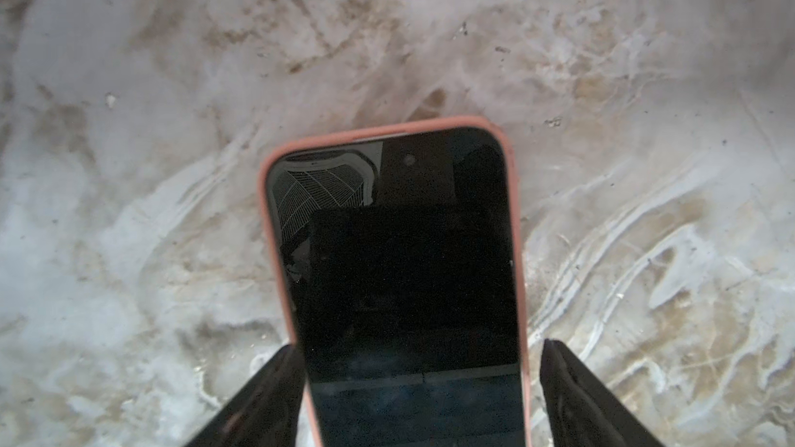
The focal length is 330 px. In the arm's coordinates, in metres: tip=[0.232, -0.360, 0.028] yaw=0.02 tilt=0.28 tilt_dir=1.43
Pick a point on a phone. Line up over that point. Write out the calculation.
Phone: pixel (397, 275)
Going straight down, the gripper lands at: (419, 340)
Error right in the picture ≈ -0.007 m
Error up in the picture ≈ 0.021 m
Picture right, in the arm's axes = (cos(yaw), sin(yaw)) = (cos(0.02), sin(0.02)) = (1.000, 0.020)
Picture up, in the arm's axes = (-sin(yaw), cos(yaw)) = (-0.020, 1.000)
Move = error right × picture right + error up × picture up = -0.007 × (1.000, 0.020) + 0.021 × (-0.020, 1.000) = (-0.007, 0.021) m
Target = tip + move = (0.232, -0.360) + (-0.007, 0.021) = (0.225, -0.339) m
Length of the move = √((-0.007)² + 0.021²) = 0.022 m
Lined up to begin with (within 0.02 m)? 0.022 ≥ 0.02, so no
